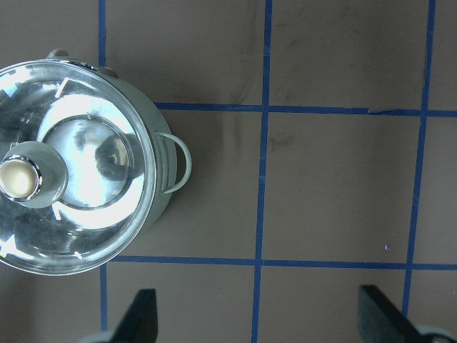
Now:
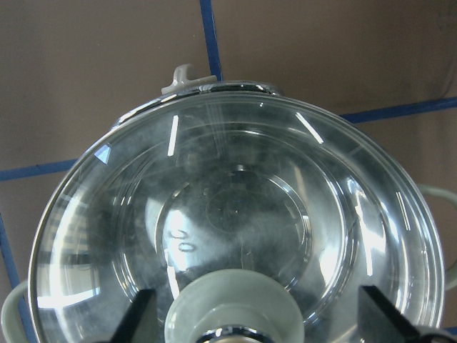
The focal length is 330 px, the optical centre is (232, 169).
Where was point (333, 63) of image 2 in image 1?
[174, 70]
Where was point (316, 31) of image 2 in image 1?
[166, 48]
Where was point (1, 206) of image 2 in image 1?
out of view
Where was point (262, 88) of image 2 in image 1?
[87, 67]
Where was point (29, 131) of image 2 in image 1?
out of view
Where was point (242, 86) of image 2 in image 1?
[75, 64]
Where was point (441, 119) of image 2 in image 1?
[237, 117]
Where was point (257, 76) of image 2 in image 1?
[127, 69]
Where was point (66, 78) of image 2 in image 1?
[9, 48]
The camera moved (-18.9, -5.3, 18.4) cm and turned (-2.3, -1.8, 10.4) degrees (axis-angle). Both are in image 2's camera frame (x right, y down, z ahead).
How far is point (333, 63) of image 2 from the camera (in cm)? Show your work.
In image 1: (174, 70)
Lens distortion: small
With the camera's turn undone = (174, 70) rotated by (2.3, 1.8, -10.4) degrees = (166, 67)
Disparity in x = 166 - 333 = -167 px
Pixels from centre = 166 - 232 = -66 px
Depth = (focal length × move right - pixels from centre × move ahead) / disparity = (330 × (-18.9) - (-66) × 18.4) / (-167) = (-6237 - (-1214.4)) / (-167) = -5022.6 / (-167) = 30.1 cm
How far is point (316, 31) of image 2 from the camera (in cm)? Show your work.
In image 1: (166, 48)
Lens distortion: small
With the camera's turn undone = (166, 48) rotated by (2.3, 1.8, -10.4) degrees = (154, 47)
Disparity in x = 154 - 316 = -162 px
Pixels from centre = 154 - 232 = -78 px
Depth = (focal length × move right - pixels from centre × move ahead) / disparity = (330 × (-18.9) - (-78) × 18.4) / (-162) = (-6237 - (-1435.2)) / (-162) = -4801.8 / (-162) = 29.6 cm
